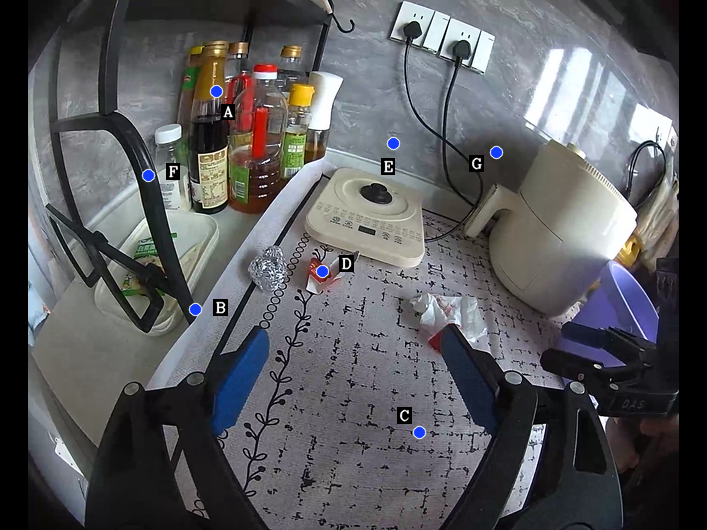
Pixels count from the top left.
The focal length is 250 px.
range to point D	11 in
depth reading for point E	17 in
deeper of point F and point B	point B
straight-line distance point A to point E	13 in
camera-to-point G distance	16 in
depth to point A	9 in
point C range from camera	7 in
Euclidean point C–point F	11 in
